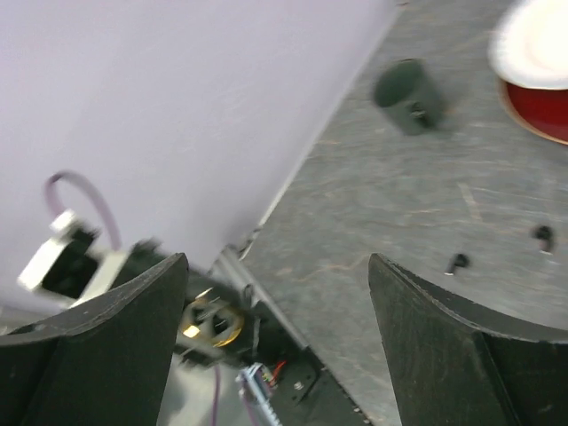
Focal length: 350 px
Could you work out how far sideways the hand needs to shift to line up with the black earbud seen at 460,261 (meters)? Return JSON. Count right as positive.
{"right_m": 0.229}
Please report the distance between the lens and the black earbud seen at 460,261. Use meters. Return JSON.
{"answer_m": 0.438}
